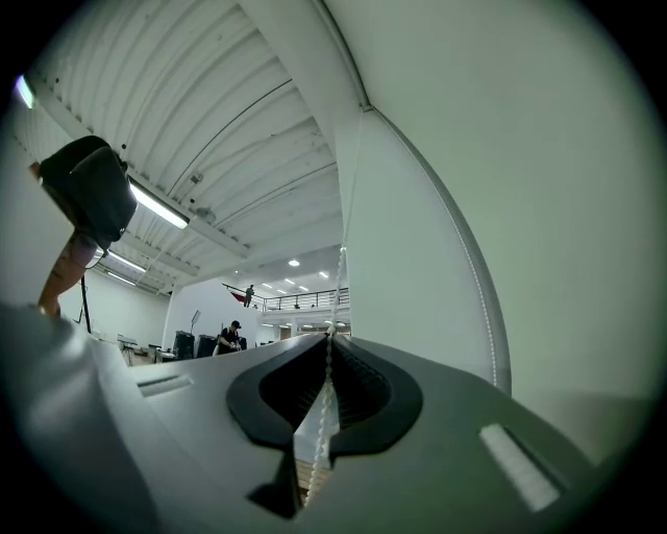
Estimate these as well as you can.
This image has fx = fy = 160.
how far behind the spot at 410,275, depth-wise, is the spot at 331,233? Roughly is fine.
150 cm
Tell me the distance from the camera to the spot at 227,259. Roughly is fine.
228 cm
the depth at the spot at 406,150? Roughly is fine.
32 cm
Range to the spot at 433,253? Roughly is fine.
21 cm
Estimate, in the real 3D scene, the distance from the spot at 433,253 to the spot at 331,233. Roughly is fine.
155 cm
